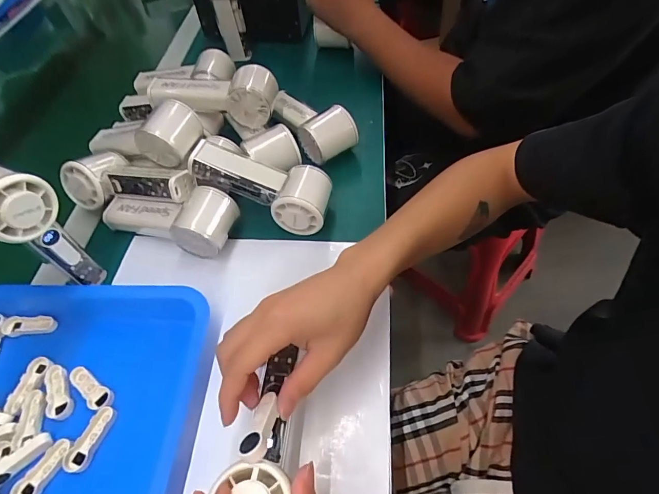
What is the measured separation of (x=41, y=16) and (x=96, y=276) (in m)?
1.011

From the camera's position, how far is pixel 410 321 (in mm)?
1110

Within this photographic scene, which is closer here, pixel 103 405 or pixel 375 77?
pixel 103 405

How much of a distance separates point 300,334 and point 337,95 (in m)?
0.498

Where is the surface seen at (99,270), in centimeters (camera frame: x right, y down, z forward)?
(-24.9, 2.6, 42.5)

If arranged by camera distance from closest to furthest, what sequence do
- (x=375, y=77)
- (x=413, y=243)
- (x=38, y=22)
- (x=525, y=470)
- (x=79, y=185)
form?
(x=413, y=243) → (x=525, y=470) → (x=79, y=185) → (x=375, y=77) → (x=38, y=22)

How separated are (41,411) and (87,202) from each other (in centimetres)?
23.0

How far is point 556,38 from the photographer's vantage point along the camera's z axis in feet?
1.322

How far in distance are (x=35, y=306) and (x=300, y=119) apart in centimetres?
36.4

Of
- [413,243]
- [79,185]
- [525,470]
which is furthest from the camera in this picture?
[79,185]

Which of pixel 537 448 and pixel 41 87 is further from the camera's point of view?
pixel 41 87

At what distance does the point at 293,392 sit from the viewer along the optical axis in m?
0.280

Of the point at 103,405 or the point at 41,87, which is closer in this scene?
the point at 103,405

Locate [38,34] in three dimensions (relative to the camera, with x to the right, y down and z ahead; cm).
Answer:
(-77.8, -56.9, 104.9)

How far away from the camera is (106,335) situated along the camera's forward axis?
1.231ft

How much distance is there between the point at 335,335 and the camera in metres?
0.275

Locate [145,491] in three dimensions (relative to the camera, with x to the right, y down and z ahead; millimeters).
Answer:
(-144, 192, 307)

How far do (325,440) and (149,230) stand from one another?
0.960ft

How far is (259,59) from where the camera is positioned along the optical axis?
691 mm

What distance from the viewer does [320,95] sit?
0.682m

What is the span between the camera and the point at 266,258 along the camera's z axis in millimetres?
430

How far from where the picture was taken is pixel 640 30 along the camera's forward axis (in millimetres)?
402

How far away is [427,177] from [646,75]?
0.313 meters
